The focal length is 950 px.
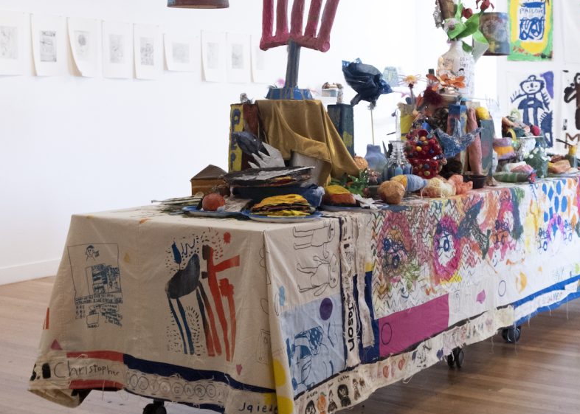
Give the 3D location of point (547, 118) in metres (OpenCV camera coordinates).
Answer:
(2.35, -0.81, 8.62)

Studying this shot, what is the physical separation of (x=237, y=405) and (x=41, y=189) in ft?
12.5

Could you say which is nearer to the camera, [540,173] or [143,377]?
[143,377]

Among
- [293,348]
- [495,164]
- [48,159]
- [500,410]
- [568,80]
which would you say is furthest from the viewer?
[568,80]

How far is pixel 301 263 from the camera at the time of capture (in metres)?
2.88

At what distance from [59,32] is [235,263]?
12.6 feet

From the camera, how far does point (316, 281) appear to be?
2941mm

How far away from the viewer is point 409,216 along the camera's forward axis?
3.37m

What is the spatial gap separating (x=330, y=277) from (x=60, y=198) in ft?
12.0

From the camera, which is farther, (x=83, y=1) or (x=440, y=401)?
(x=83, y=1)

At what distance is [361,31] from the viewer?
9.17 m

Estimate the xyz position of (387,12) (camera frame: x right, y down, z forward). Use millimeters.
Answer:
(989, -1972, 9573)

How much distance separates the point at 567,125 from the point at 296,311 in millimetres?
6339

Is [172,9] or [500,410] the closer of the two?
[500,410]

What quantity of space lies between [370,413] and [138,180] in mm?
3814

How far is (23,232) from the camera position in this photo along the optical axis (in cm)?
608

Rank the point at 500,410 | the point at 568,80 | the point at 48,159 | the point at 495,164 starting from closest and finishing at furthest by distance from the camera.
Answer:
the point at 500,410 → the point at 495,164 → the point at 48,159 → the point at 568,80

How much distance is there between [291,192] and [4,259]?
338 cm

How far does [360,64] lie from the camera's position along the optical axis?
3.62m

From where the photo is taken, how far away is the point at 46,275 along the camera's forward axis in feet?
20.4

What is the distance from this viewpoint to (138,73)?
6.71 meters

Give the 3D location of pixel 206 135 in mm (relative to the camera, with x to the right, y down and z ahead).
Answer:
(-639, -553, 7384)

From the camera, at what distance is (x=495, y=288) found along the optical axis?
393cm
